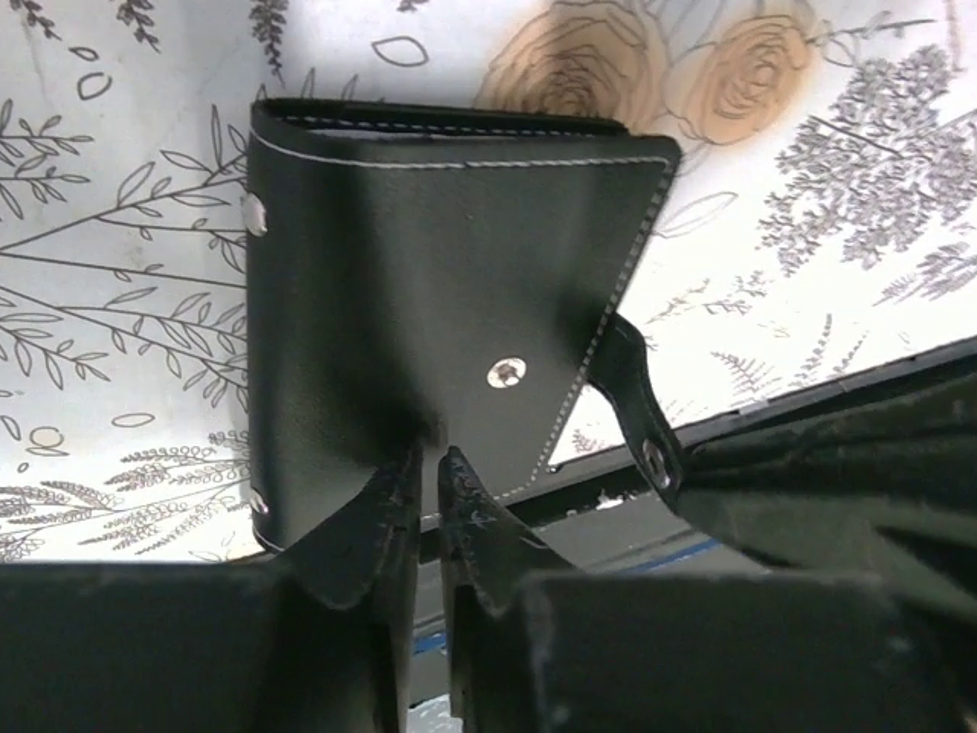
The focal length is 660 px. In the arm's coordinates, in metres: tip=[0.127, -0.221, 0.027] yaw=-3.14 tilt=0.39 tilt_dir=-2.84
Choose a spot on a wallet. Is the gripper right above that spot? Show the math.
Wallet: at (449, 225)
Going straight down, the gripper lands at: (400, 401)
Error right in the picture ≈ 0.004 m
Error up in the picture ≈ 0.059 m
Picture right, in the arm's axes = (cos(yaw), sin(yaw)) = (cos(-3.14), sin(-3.14)) = (-1.000, -0.002)
Picture up, in the arm's axes = (-sin(yaw), cos(yaw)) = (0.002, -1.000)
Move = error right × picture right + error up × picture up = 0.004 × (-1.000, -0.002) + 0.059 × (0.002, -1.000) = (-0.004, -0.059) m
Target = tip + move = (0.127, -0.221) + (-0.004, -0.059) = (0.123, -0.280) m
Length of the move = √((-0.004)² + (-0.059)²) = 0.059 m
Lined up (within 0.02 m)? 0.059 ≥ 0.02, so no
